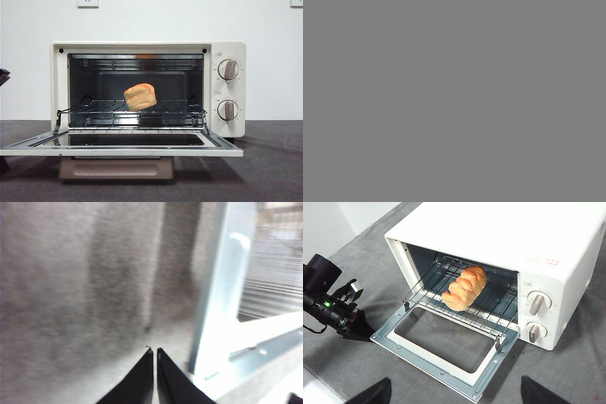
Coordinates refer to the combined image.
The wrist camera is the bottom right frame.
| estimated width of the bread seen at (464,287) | 2 in. |
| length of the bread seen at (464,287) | 4 in. |
